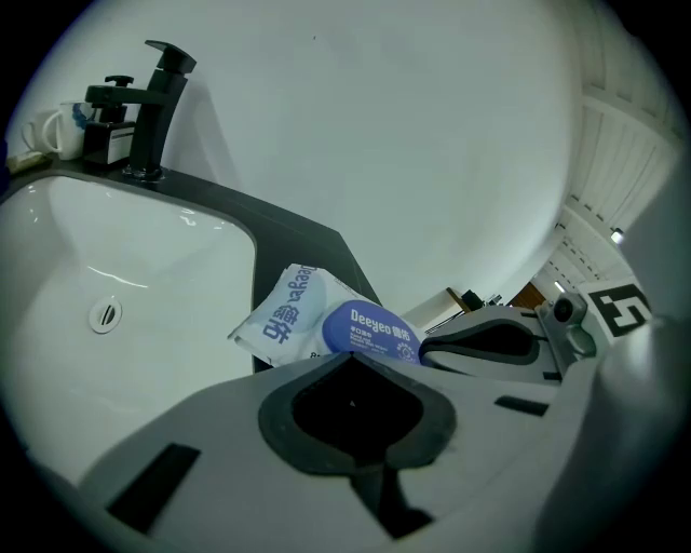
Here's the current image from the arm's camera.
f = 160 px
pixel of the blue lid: (371, 333)
